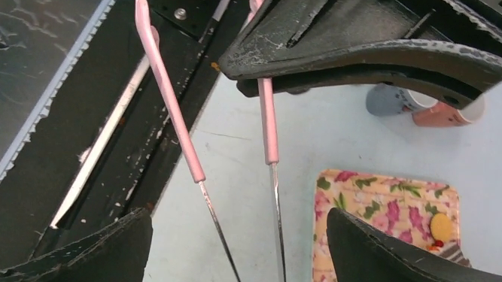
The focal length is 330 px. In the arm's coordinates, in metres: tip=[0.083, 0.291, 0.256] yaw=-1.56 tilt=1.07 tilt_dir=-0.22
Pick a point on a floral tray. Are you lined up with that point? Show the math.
Floral tray: pixel (397, 203)
Spot straight below the gripper: (157, 218)
Gap right in the image ≈ 0.372 m
Gap up in the image ≈ 0.023 m
Image right, in the arm's axes = (cos(yaw), sin(yaw)) = (cos(-1.56), sin(-1.56)) = (0.011, -1.000)
Image up, in the arm's axes = (-sin(yaw), cos(yaw)) = (1.000, 0.011)
Move = gap right · image right + gap up · image up = 0.372 · (0.011, -1.000) + 0.023 · (1.000, 0.011) = (0.027, -0.372) m
Goal = tip + move = (0.083, 0.291) + (0.027, -0.372) = (0.110, -0.081) m
Distance to move = √(0.027² + (-0.372)²) = 0.373 m
Lined up (within 0.02 m)? 0.373 ≥ 0.02, so no
